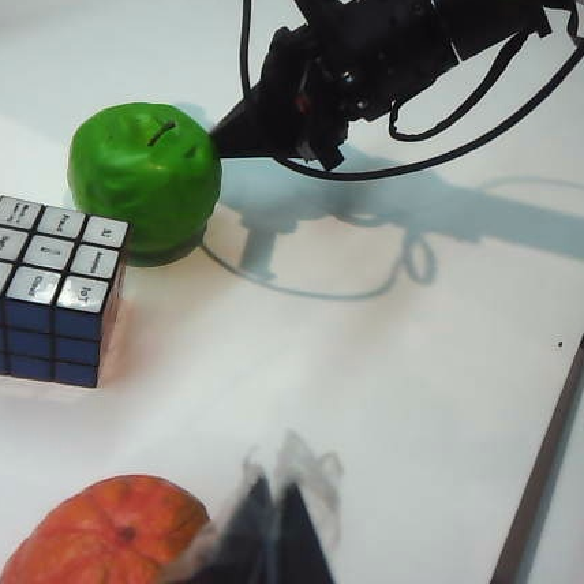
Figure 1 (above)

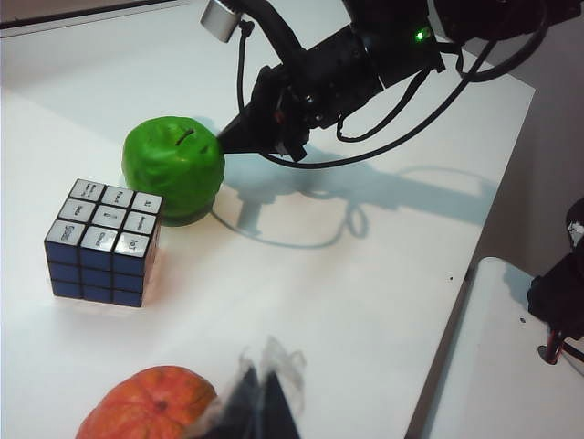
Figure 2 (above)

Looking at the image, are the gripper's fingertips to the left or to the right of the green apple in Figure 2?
right
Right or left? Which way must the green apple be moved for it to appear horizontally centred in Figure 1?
right
